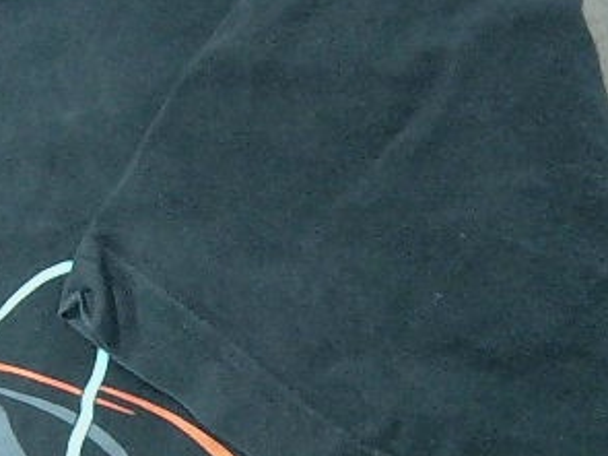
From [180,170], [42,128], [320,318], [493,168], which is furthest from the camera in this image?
[42,128]

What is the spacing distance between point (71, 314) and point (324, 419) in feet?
0.286

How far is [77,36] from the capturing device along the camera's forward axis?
0.970 ft

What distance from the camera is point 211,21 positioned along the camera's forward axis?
0.917 feet

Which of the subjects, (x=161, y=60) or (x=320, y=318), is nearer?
(x=320, y=318)

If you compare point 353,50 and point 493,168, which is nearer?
point 493,168

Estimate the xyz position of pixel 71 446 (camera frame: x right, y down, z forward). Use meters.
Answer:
(-0.070, 0.065, 0.278)

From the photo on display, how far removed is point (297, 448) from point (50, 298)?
0.308 feet

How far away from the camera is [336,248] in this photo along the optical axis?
0.248 metres

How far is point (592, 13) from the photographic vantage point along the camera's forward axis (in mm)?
244

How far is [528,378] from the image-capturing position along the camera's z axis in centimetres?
21.4

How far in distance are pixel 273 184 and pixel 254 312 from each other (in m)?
0.035

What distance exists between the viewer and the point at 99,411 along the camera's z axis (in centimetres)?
27.7

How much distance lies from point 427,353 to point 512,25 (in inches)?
3.13

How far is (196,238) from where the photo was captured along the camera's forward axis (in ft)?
0.876

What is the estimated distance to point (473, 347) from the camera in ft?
0.732

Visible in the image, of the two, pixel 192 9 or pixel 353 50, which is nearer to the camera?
pixel 353 50

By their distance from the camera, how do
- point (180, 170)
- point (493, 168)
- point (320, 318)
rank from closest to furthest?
point (493, 168), point (320, 318), point (180, 170)

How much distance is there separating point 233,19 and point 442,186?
0.268 ft

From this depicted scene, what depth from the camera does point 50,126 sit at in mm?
295

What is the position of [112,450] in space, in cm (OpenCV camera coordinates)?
(-5.6, 6.5, 27.3)

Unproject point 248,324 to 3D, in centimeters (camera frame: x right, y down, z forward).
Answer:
(-1.5, 2.6, 25.7)

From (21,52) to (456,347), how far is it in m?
0.168
